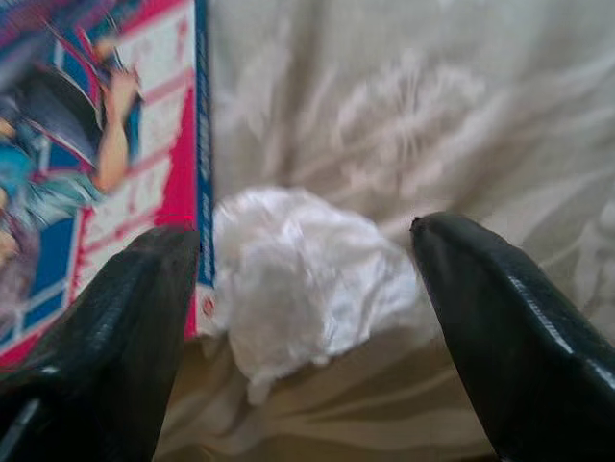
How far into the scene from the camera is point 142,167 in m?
0.15

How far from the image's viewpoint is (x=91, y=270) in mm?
136

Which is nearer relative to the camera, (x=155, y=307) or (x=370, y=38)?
(x=155, y=307)

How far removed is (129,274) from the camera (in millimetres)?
65

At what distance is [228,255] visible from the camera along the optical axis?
0.13m

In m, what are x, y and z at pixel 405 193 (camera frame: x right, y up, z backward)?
(0.034, 0.012, -0.131)

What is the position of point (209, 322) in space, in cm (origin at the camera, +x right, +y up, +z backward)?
(-3.1, -3.0, -12.2)

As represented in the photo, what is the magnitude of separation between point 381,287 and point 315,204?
0.113ft

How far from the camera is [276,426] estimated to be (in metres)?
0.13

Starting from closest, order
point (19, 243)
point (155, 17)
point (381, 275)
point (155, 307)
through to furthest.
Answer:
point (155, 307) → point (381, 275) → point (19, 243) → point (155, 17)

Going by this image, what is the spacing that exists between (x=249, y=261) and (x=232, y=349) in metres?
0.03

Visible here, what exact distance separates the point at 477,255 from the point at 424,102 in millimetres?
87

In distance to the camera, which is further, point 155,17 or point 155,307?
point 155,17

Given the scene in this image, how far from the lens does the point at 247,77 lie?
0.540ft

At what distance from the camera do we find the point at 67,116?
16.3 cm

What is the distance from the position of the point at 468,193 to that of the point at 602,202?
4.0 centimetres

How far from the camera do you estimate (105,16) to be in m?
0.18

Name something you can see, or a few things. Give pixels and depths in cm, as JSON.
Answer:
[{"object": "crumpled white wad", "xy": [303, 275], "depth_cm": 12.1}]
